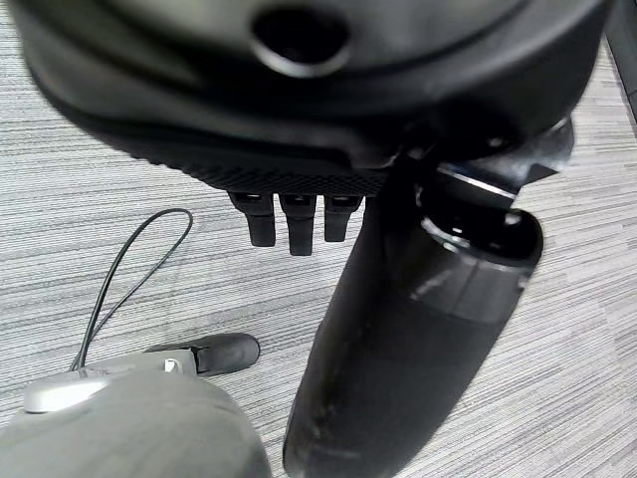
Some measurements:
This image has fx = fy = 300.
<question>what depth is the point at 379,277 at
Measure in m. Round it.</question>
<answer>The point at 379,277 sits about 0.07m away.</answer>
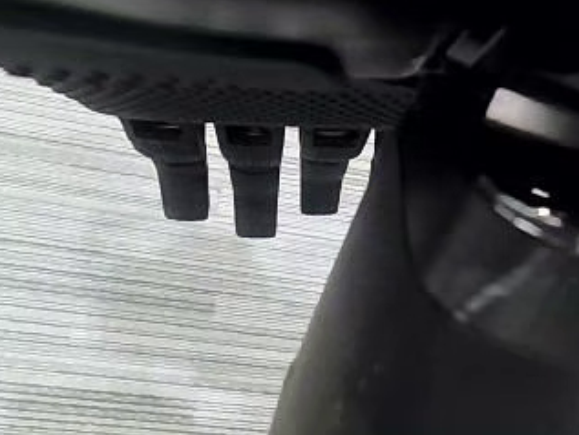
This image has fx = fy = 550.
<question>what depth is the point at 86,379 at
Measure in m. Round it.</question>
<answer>The point at 86,379 sits about 0.61m away.</answer>
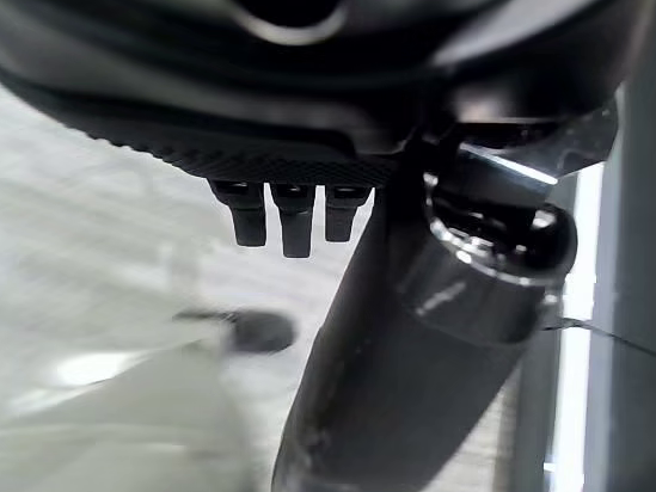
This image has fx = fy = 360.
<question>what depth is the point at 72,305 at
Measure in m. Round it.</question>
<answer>The point at 72,305 sits about 0.53m away.</answer>
